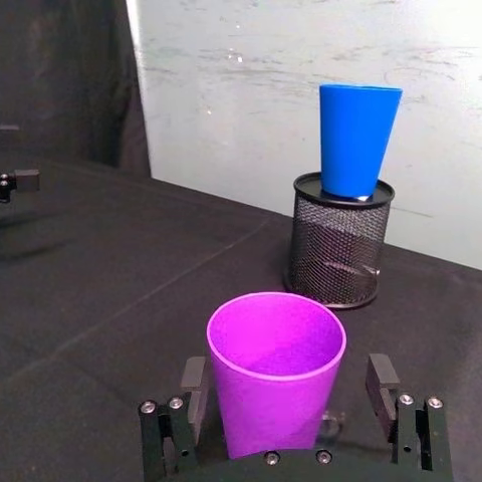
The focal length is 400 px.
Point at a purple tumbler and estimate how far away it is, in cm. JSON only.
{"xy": [275, 378], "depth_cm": 15.3}
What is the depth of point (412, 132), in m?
0.663
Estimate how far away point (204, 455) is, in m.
0.210
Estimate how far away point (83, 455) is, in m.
0.207
